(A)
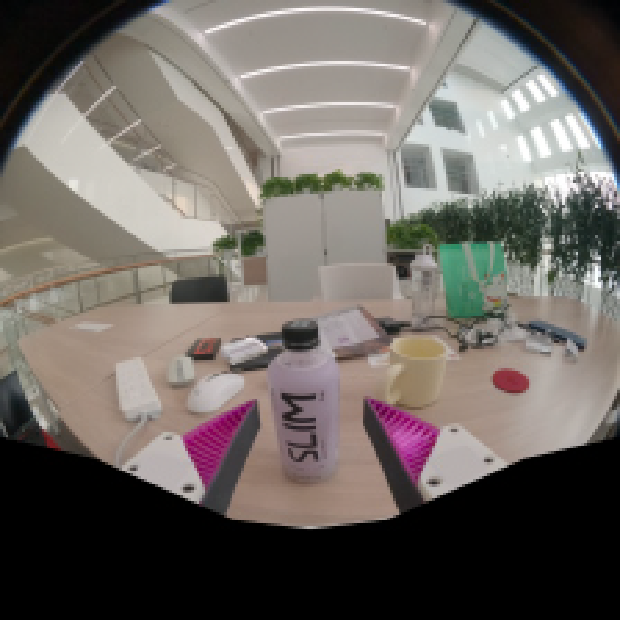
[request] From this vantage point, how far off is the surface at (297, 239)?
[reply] 298 cm
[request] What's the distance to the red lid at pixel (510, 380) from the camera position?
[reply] 32 cm
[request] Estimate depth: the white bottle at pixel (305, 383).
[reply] 16 cm
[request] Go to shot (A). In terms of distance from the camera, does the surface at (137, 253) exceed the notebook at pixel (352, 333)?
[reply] yes
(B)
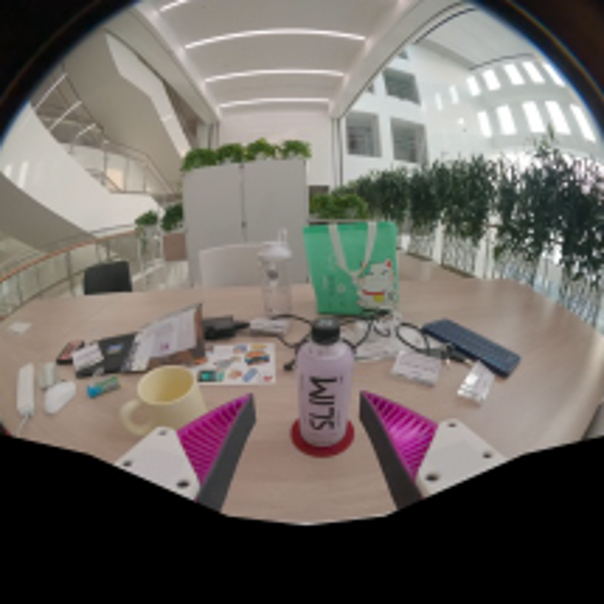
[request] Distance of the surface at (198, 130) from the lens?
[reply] 575 cm
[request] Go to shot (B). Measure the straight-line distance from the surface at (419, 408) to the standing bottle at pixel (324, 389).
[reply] 20 cm
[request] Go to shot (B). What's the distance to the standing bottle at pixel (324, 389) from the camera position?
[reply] 26 cm
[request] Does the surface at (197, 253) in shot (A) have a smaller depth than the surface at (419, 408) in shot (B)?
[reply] no
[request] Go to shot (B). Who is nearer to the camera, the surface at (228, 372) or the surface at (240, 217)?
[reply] the surface at (228, 372)
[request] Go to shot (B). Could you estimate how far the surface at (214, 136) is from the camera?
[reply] 586 cm
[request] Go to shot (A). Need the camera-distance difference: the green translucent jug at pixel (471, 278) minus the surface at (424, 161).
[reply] -475 cm
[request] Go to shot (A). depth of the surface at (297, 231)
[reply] 295 cm
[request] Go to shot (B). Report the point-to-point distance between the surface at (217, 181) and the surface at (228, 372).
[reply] 277 cm
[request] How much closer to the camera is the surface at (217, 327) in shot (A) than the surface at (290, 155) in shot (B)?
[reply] 185 cm
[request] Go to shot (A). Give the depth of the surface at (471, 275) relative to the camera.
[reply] 67 cm
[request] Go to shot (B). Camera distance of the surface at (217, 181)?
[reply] 255 cm
